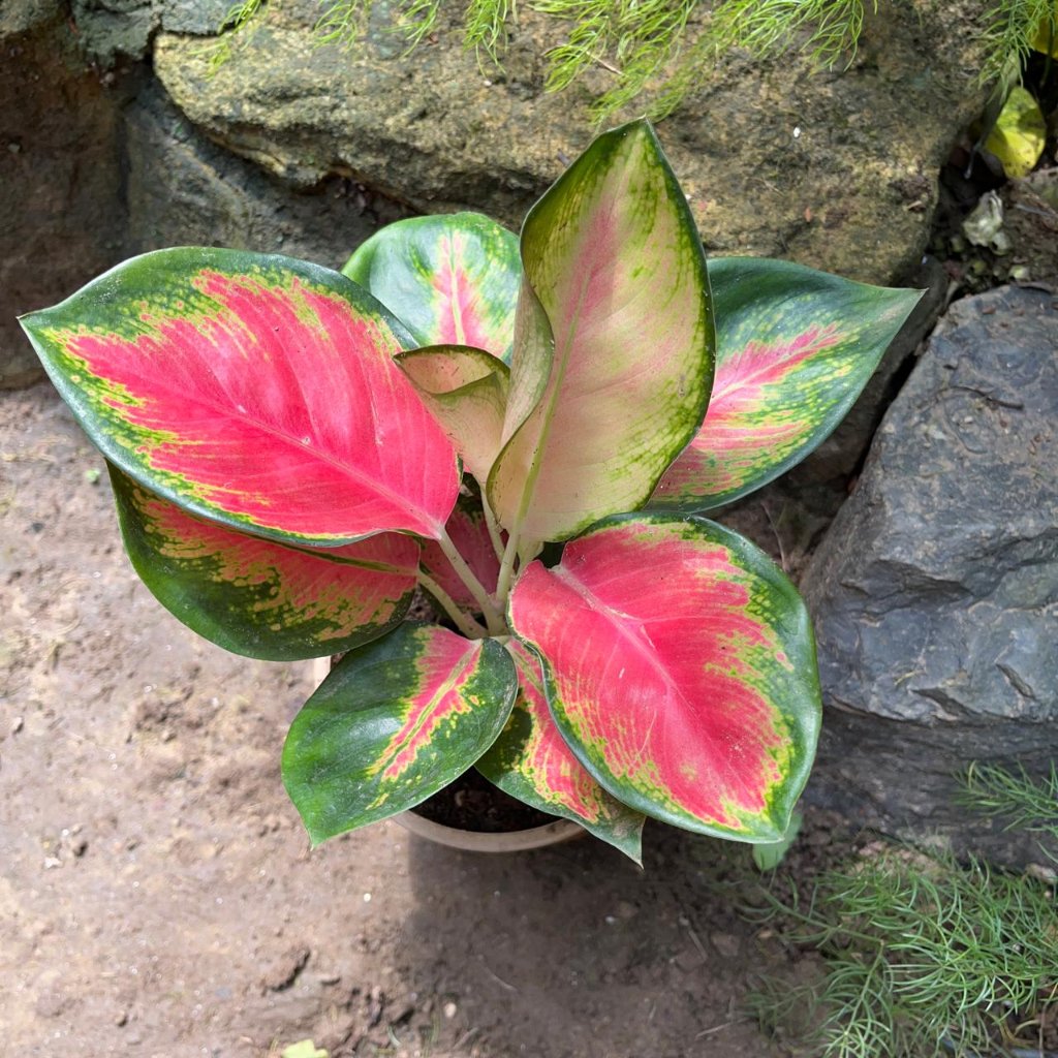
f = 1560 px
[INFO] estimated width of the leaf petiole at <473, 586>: 8 mm
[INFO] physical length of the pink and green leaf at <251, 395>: 200 mm
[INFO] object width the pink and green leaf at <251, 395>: 118 mm
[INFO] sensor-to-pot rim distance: 813 mm
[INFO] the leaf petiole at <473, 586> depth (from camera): 770 mm
